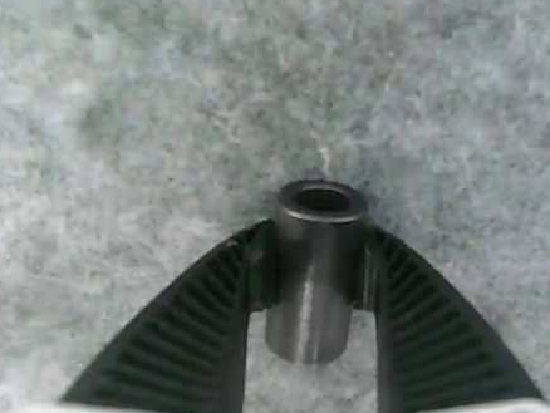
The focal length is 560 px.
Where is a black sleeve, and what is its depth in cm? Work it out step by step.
Pixel: (314, 288)
Edges: (315, 364), (329, 182)
Size in the image = √((329 - 315)² + (364 - 182)²) = 183 px
Physical size ≈ 3.8 cm
Depth = focal length × physical size / size in the image = 560 × 3.8 / 183 = 11.6 cm
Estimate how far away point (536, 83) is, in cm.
11.5
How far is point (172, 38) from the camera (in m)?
0.113
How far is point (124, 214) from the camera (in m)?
0.126
